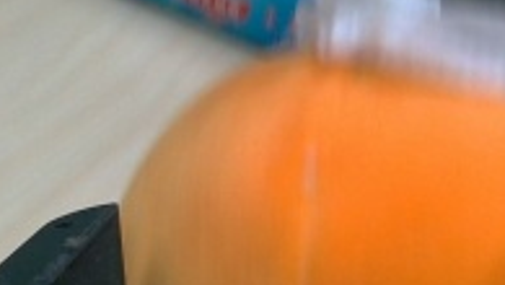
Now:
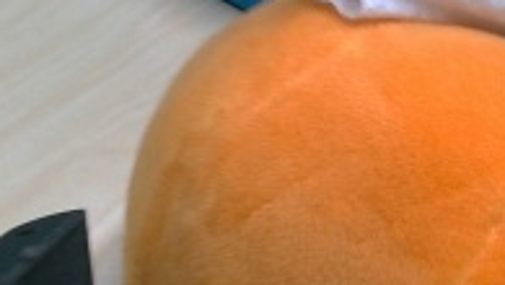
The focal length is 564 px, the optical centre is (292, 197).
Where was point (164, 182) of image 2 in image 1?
moved
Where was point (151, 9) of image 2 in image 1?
[188, 64]
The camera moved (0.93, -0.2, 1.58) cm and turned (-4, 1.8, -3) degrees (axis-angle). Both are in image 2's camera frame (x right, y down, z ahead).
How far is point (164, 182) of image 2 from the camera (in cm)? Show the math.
Match in image 1: it moved, so can't triangulate
Depth by eye ≈ 9.0 cm
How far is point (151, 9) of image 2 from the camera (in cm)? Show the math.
Match in image 1: (188, 64)
Lens distortion: small
With the camera's turn undone = (188, 64) rotated by (4, -1.8, 3) degrees = (176, 15)
Disparity in x = 176 − 151 = 25 px
Pixels from centre = 176 − 292 = -116 px
Depth = (focal length × move right − pixels from centre × move ahead) ÷ disparity = (564 × 0.93 − (-116) × 1.58) ÷ 25 = (524.52 − (-183.28)) ÷ 25 = 707.8 ÷ 25 = 28.3 cm
